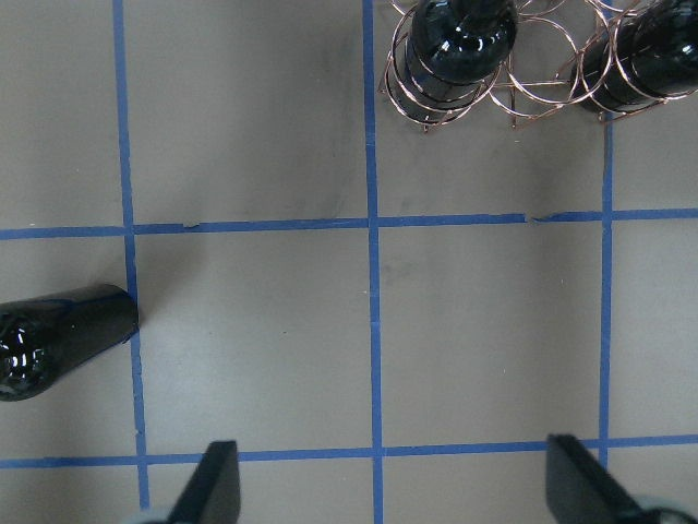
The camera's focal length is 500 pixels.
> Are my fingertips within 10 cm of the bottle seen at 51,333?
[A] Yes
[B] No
B
